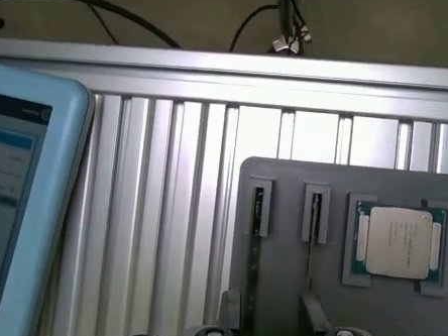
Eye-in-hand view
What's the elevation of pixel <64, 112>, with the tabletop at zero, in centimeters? It's 3.4 cm up.
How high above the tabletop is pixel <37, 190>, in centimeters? It's 3.6 cm up.
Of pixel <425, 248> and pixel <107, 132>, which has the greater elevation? It's pixel <425, 248>.
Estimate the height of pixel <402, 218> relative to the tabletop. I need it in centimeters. Its height is 2.1 cm.
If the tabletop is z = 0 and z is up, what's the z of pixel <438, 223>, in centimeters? It's 1.9 cm up.
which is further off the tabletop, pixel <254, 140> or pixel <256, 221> Pixel <256, 221> is higher.
